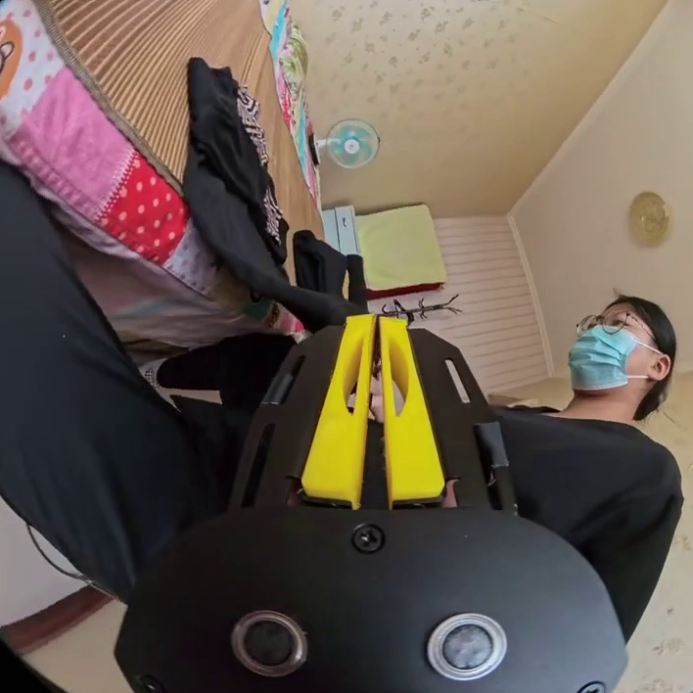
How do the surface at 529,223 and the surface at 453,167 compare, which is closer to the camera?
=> surface at 453,167
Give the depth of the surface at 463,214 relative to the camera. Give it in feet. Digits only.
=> 10.7
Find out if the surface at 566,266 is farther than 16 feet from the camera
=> No.
